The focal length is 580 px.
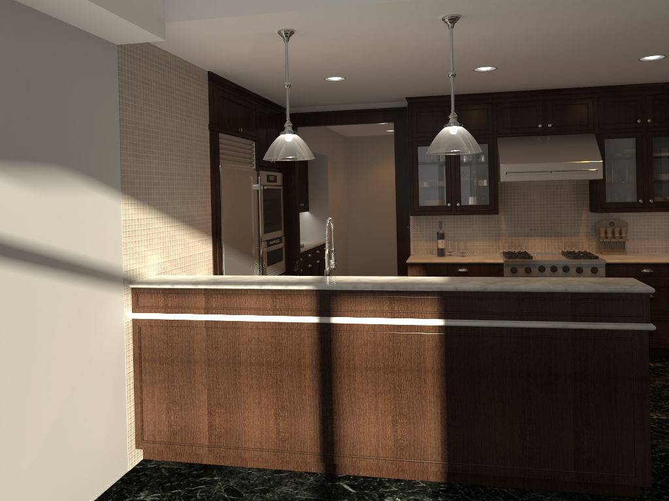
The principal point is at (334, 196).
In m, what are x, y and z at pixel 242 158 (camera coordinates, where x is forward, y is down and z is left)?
(5.33, -0.35, 0.85)

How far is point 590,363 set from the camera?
2923 mm

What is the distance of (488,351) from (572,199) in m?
3.54

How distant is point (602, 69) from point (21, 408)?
188 inches

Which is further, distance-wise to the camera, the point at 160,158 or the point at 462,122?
the point at 462,122

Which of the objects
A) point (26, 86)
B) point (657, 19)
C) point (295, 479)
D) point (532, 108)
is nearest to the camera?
point (26, 86)

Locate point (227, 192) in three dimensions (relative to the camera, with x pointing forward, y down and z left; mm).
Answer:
(4900, -34, 913)

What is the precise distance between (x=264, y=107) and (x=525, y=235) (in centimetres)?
306

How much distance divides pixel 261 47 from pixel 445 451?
2735 millimetres

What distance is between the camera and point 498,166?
5.85m

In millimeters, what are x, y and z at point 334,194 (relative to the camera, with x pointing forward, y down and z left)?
(9055, -31, -5)

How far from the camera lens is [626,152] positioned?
18.6ft

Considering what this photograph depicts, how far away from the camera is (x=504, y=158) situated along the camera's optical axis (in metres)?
5.66

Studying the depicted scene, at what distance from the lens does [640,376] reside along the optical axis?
287cm

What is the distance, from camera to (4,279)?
8.13 feet

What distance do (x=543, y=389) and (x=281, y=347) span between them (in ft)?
4.62

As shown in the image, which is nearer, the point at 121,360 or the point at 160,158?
the point at 121,360

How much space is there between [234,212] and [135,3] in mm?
2362

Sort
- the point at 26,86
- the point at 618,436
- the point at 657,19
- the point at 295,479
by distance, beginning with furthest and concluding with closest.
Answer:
the point at 657,19, the point at 295,479, the point at 618,436, the point at 26,86

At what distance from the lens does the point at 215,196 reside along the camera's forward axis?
4675 millimetres

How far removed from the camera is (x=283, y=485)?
3.16 m

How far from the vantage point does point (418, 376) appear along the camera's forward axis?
310cm
